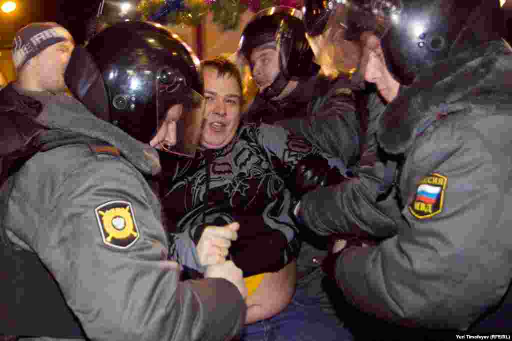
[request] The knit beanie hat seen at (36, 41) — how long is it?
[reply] around 0.8 ft
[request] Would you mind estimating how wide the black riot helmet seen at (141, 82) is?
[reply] around 0.9 ft
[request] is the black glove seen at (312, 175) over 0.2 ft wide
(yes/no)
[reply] yes
